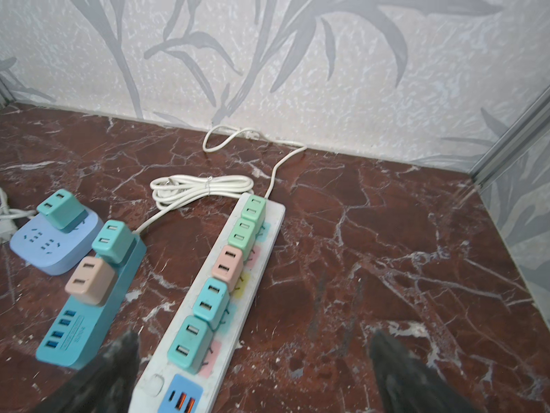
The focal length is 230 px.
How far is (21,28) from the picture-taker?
45.5 cm

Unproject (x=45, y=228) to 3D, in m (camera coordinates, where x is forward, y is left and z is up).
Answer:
(0.317, 0.348, -0.031)

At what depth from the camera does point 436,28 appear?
0.404 m

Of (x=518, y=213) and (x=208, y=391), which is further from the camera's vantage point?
(x=518, y=213)

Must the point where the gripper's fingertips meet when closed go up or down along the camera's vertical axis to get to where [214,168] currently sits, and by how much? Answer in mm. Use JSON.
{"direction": "up", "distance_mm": 124}

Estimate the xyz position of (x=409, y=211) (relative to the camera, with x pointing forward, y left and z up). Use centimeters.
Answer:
(45.4, -24.3, -0.8)

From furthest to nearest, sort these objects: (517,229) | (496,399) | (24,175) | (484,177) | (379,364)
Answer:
(484,177) > (517,229) > (24,175) > (496,399) > (379,364)

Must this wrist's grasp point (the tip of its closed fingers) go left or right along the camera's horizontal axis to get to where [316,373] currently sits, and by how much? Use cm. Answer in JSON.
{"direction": "right", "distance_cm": 5.8}

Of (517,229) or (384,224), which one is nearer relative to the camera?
(384,224)

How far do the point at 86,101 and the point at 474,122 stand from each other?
89.2cm

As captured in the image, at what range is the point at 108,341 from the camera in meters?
0.273

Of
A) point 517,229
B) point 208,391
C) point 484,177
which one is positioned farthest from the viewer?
point 484,177

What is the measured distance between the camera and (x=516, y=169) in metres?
0.499

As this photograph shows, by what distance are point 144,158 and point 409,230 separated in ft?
1.724

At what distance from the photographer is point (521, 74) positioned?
0.436m

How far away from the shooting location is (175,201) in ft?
1.253

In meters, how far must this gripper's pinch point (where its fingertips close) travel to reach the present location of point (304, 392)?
0.234

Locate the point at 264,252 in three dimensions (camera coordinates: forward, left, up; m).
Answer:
(0.336, 0.017, -0.063)

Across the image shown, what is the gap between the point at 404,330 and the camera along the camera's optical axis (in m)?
0.325

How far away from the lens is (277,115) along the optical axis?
53.6 centimetres

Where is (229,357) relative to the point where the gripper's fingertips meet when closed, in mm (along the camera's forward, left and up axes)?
(165, 42, -109)

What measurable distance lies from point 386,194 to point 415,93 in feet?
0.619

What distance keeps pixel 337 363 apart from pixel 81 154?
1.928 feet

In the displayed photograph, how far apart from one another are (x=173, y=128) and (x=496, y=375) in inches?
26.43

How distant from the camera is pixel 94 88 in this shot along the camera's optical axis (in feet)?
1.763

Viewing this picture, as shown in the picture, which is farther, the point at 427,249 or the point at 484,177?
the point at 484,177

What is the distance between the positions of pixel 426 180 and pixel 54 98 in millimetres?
930
